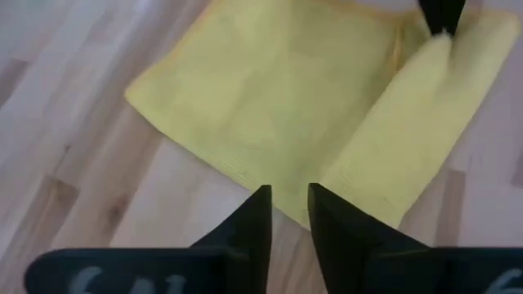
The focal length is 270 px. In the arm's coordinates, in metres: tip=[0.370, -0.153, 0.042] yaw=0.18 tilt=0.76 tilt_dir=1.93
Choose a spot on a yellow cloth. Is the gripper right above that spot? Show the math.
Yellow cloth: pixel (309, 91)
Spot straight below the gripper: (295, 214)
Gap right in the image ≈ 0.014 m
Gap up in the image ≈ 0.080 m
Image right, in the arm's axes = (cos(yaw), sin(yaw)) = (cos(0.18), sin(0.18)) = (0.984, 0.179)
Image up, in the arm's axes = (-sin(yaw), cos(yaw)) = (-0.179, 0.984)
Move = gap right × image right + gap up × image up = 0.014 × (0.984, 0.179) + 0.080 × (-0.179, 0.984) = (-0.001, 0.081) m
Target = tip + move = (0.370, -0.153) + (-0.001, 0.081) = (0.369, -0.072) m
Distance to move = √((-0.001)² + 0.081²) = 0.081 m
Lined up (within 0.02 m)? 0.081 ≥ 0.02, so no
